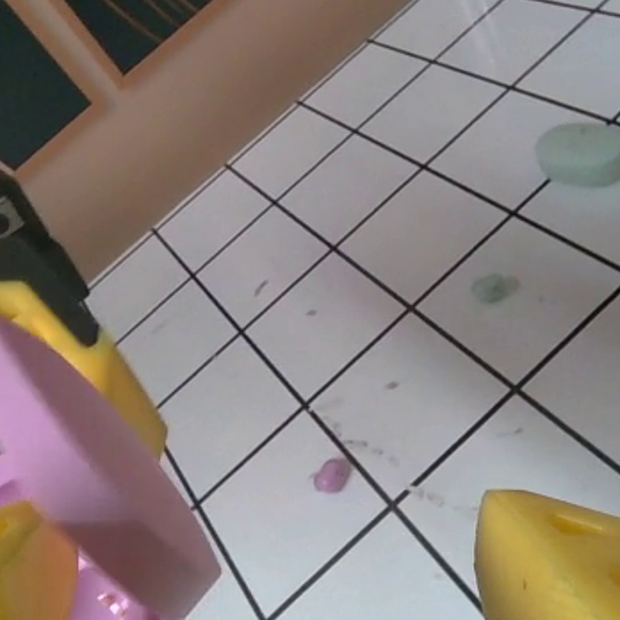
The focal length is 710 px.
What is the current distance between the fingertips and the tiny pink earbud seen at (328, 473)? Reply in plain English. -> The gap from the gripper tips to the tiny pink earbud seen at (328, 473) is around 35.5 cm.
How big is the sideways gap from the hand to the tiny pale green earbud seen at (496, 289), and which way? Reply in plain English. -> In the left-right direction, the tiny pale green earbud seen at (496, 289) is displaced from the claw by 15.4 cm right.
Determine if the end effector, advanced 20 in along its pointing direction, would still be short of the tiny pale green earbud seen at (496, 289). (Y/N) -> N.
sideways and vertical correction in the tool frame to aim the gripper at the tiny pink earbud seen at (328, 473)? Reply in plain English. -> The in-plane displacement from the gripper axis to the tiny pink earbud seen at (328, 473) amounts to 4.0 cm right and 23.3 cm down.
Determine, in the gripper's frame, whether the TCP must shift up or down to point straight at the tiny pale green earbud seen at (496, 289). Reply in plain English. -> To aim directly at the tiny pale green earbud seen at (496, 289), the end effector must shift, in its own frame, down.
